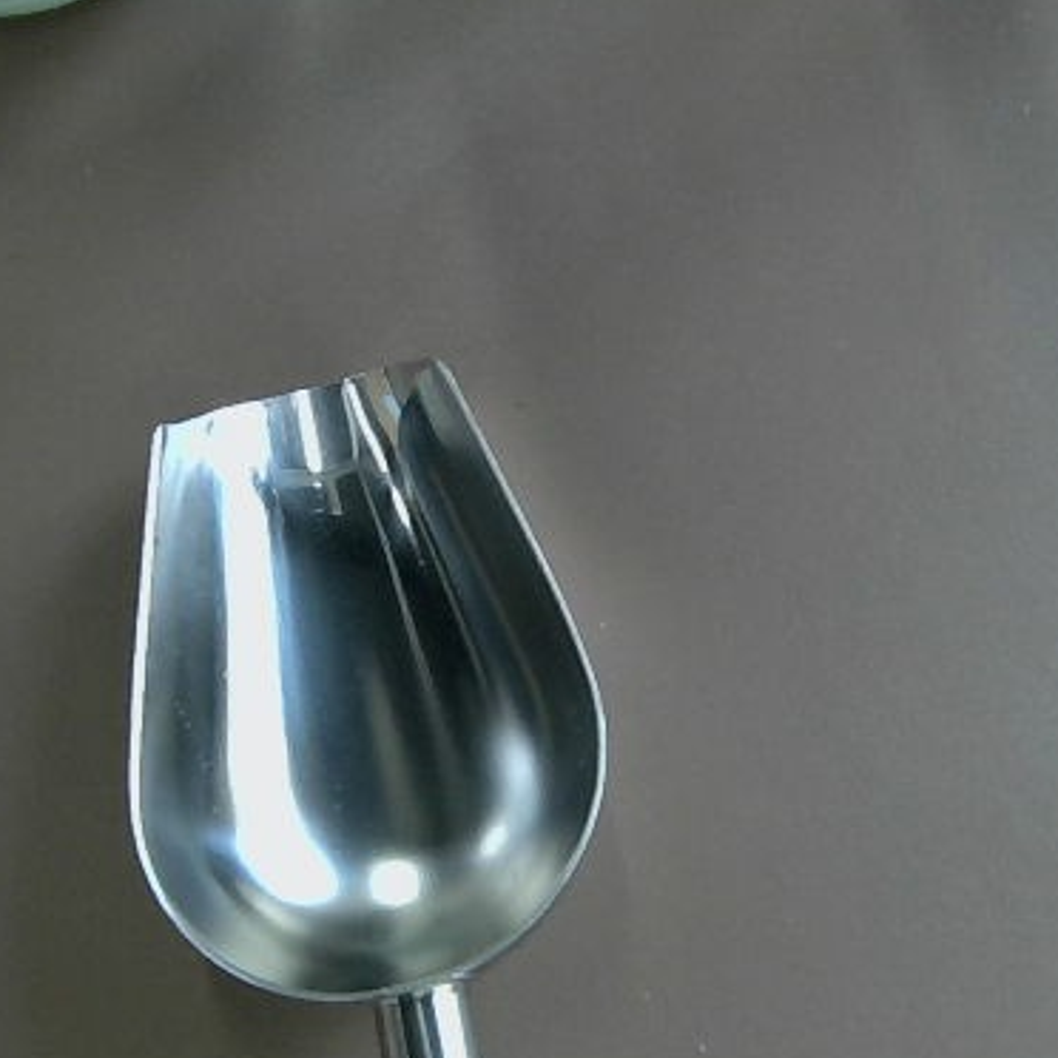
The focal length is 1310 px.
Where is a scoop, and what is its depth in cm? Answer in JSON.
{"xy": [368, 723], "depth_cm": 28.4}
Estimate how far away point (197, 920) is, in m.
0.255
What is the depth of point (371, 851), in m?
0.275
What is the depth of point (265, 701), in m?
0.284
